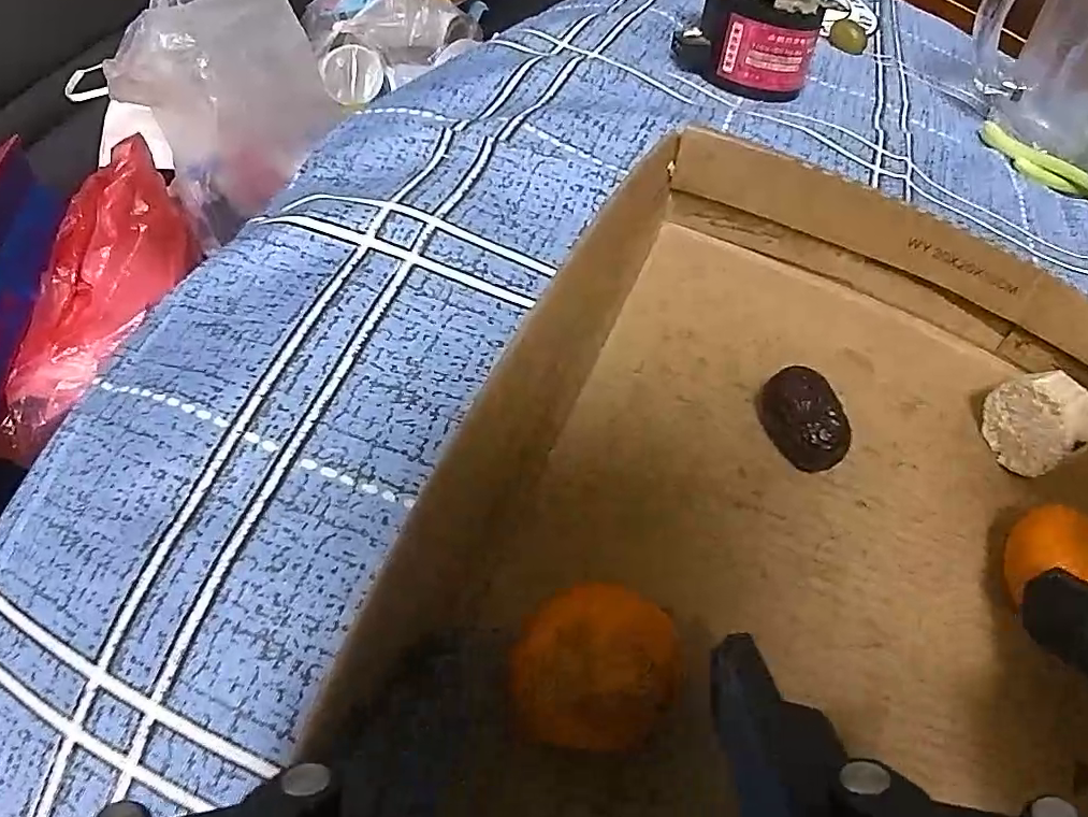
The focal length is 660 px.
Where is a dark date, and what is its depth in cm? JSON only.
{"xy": [801, 411], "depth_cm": 15.6}
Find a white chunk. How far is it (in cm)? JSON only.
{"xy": [1040, 420], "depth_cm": 15.6}
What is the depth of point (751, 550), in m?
0.15
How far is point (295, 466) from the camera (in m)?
0.15
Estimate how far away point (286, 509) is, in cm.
14.3
